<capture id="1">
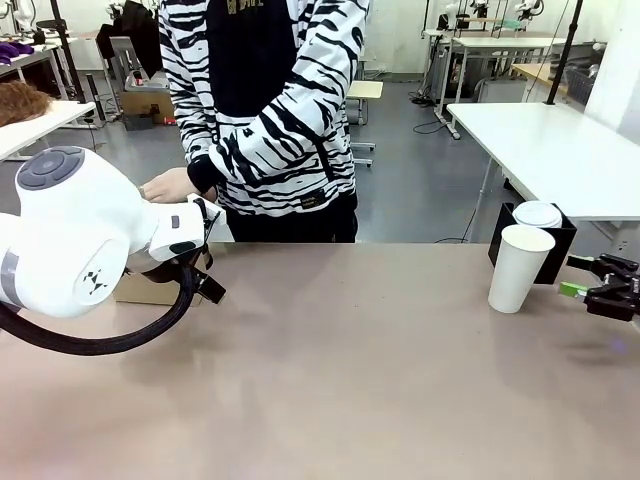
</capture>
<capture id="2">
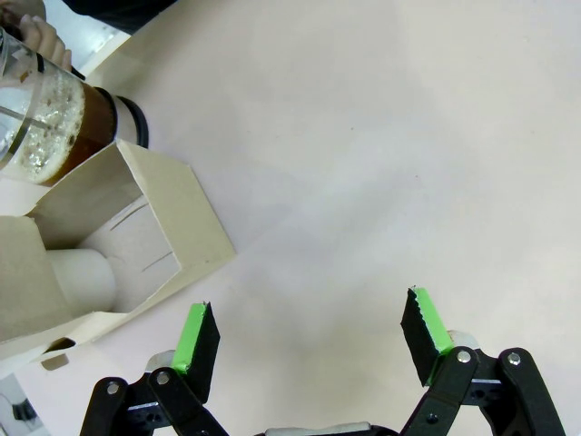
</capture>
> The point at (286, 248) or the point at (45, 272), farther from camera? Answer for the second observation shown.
The point at (286, 248)
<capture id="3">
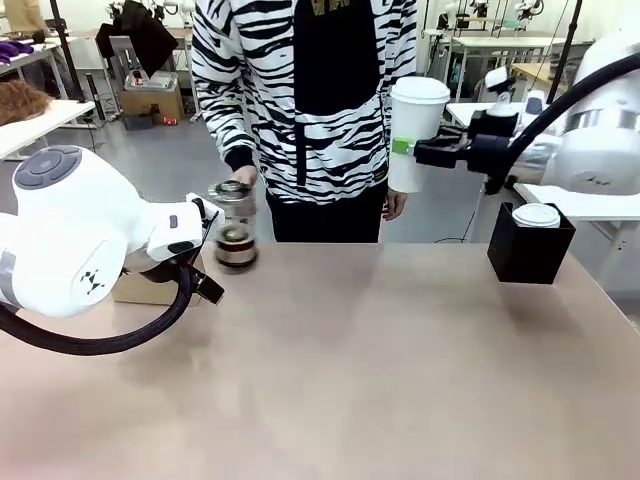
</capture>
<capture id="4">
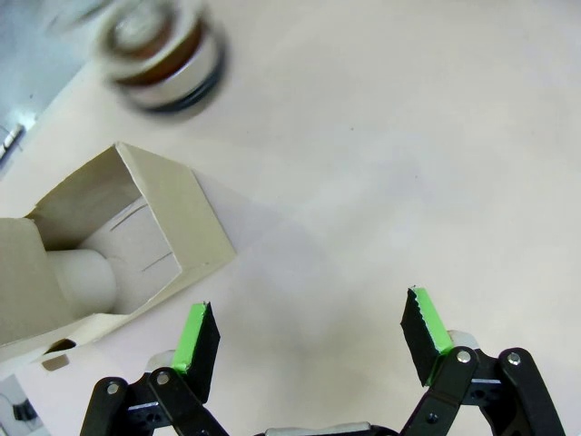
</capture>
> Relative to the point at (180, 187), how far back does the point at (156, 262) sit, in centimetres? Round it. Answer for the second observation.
~4 cm
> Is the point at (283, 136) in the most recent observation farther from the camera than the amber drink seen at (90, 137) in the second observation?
Yes
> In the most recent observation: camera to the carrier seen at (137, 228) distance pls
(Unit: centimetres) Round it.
~26 cm
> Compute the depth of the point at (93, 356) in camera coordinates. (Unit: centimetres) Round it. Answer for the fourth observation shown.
~26 cm
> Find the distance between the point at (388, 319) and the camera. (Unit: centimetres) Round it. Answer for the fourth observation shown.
~23 cm
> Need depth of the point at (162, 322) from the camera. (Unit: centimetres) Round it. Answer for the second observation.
~25 cm
